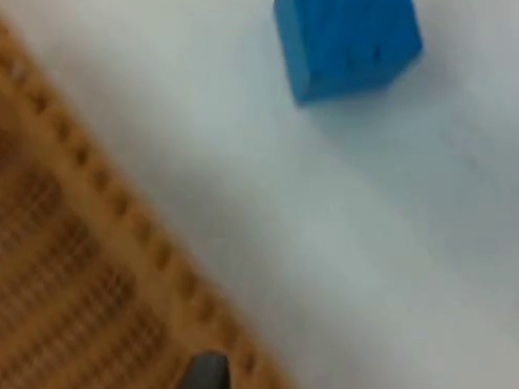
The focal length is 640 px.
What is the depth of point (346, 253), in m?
0.314
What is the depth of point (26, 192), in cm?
28.7
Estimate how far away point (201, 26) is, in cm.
31.6
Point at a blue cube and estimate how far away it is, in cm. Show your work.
Pixel: (346, 22)
Edge pixels: (279, 35), (413, 5)
Size in the image = sqrt((413 - 279)**2 + (35 - 5)**2) = 137 px
Physical size ~ 6.3 cm
Depth = focal length * physical size / size in the image = 640 * 6.3 / 137 = 29.4 cm
